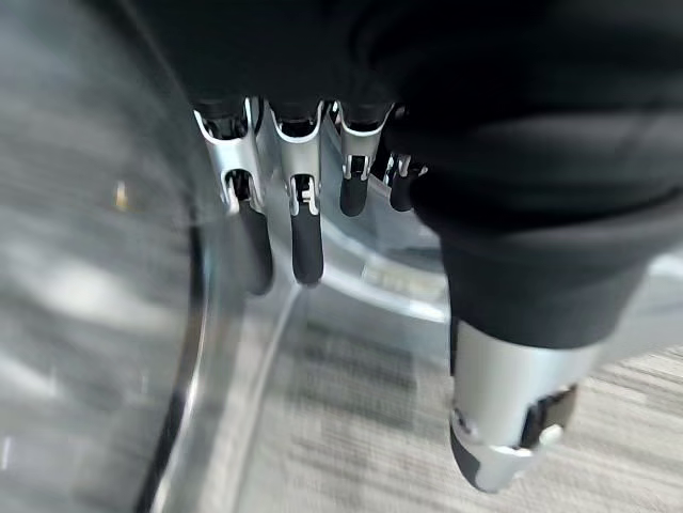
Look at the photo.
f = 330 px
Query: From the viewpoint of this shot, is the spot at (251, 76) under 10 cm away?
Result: yes
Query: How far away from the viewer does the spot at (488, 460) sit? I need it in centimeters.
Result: The spot at (488, 460) sits about 8.8 cm away.
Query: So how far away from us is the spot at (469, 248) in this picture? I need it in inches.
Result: 2.6 in or so.
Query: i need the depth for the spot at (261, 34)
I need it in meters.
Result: About 0.061 m from the camera.
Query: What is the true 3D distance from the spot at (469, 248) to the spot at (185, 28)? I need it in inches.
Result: Roughly 2.8 in.
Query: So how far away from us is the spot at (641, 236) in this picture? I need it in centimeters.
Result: Maybe 5.0 cm.
